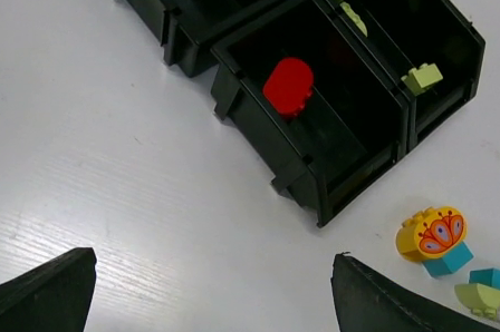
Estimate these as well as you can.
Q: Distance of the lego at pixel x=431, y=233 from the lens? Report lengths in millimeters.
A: 416 mm
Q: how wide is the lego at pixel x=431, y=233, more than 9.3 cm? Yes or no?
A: no
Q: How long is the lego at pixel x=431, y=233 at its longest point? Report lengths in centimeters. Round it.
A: 7 cm
